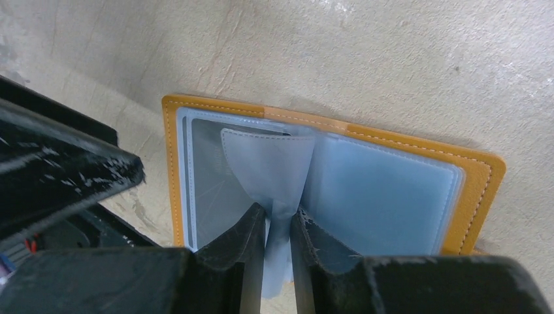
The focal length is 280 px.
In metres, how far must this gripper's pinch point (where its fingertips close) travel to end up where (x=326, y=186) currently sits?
0.030

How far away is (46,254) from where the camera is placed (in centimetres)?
3.3

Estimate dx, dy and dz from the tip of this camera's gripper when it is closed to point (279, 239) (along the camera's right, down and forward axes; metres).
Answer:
(0.000, 0.016, 0.003)

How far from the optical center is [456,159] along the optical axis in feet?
0.377

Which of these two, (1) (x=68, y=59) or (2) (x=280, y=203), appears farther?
(1) (x=68, y=59)

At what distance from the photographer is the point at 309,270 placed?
2.39 inches

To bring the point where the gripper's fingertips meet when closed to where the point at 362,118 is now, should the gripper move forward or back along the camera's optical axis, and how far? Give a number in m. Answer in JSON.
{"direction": "back", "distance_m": 0.022}

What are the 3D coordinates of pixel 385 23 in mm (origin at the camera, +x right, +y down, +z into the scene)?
(41, -54, 111)

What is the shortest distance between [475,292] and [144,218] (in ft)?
0.704

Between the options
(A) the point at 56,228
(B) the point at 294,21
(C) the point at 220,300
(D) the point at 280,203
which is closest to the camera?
(C) the point at 220,300

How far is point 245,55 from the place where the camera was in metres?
0.136

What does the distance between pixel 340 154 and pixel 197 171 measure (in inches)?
3.27

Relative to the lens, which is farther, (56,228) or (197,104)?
(56,228)

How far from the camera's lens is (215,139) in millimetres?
150

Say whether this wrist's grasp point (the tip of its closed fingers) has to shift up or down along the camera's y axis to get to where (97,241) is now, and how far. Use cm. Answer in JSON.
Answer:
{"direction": "down", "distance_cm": 3.9}

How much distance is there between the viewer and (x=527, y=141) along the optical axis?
10.7cm

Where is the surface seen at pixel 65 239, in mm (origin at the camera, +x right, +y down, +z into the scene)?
(-181, 65, 233)

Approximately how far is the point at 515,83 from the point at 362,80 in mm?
54

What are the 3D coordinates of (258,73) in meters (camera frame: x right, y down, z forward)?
(-0.012, -0.042, 0.137)

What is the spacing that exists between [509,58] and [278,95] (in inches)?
3.58

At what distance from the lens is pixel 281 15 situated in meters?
0.124

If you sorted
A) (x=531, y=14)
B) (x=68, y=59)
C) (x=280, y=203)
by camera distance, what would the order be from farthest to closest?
(x=68, y=59), (x=280, y=203), (x=531, y=14)

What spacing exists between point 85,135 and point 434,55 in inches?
5.23

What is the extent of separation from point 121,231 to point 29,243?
12.6cm

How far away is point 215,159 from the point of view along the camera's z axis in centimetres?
15.4

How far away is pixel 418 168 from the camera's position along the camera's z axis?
0.117 metres
